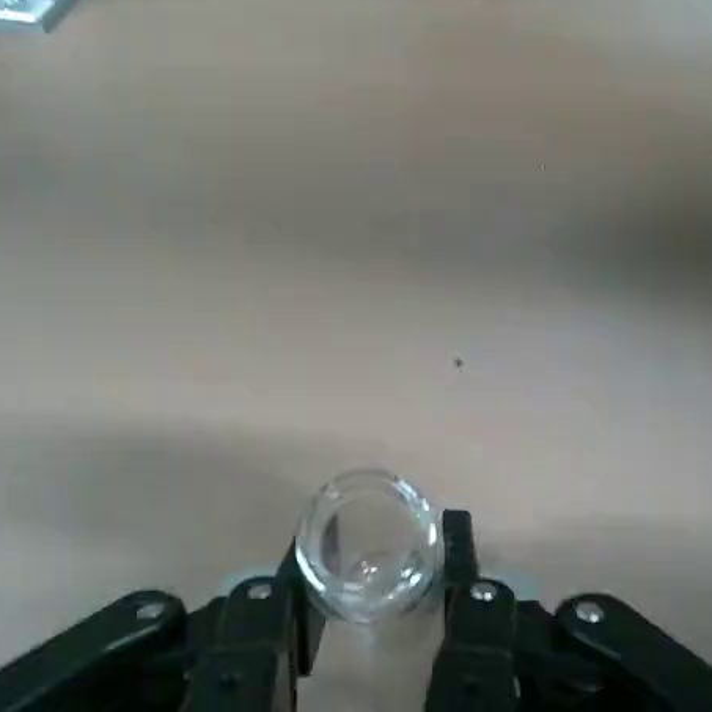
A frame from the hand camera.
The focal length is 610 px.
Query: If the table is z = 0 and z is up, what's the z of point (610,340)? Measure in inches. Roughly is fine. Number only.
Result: 0
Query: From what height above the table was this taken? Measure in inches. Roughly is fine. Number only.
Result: 8
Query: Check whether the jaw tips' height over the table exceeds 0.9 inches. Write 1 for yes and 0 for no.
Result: 1
